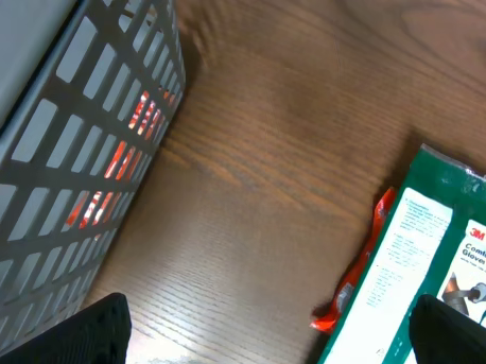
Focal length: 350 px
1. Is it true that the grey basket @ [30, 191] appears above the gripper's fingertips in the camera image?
Yes.
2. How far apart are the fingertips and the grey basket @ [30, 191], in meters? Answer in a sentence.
The straight-line distance between the gripper tips and the grey basket @ [30, 191] is 0.118 m.
